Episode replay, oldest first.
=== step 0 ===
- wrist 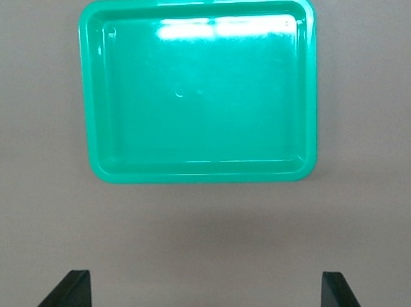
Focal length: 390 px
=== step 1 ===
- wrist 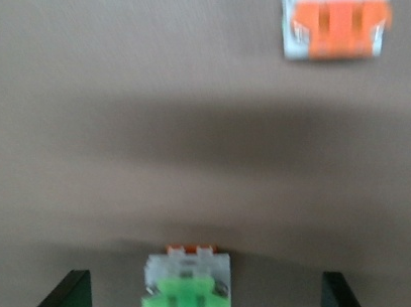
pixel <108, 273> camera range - 198 millimetres.
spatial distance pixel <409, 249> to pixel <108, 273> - 148 millimetres.
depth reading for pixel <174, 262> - 179 millimetres.
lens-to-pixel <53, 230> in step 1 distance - 193 millimetres.
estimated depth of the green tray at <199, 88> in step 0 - 573 millimetres.
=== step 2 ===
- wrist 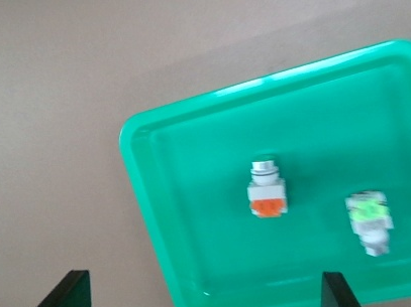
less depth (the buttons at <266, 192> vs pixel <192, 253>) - The buttons at <266, 192>.
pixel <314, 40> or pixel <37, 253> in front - Pixel <314, 40>.
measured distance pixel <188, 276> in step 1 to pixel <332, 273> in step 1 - 60 millimetres.
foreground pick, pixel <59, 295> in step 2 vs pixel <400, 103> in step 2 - Pixel <59, 295> in step 2.
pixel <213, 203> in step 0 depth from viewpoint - 606 millimetres.
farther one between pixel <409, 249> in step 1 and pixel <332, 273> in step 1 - Pixel <409, 249> in step 1.
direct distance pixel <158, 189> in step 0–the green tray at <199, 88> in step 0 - 170 millimetres.
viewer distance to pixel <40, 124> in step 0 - 617 millimetres.
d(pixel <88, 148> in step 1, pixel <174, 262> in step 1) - 65 millimetres.
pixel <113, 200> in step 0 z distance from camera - 626 millimetres.
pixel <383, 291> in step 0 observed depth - 600 millimetres.
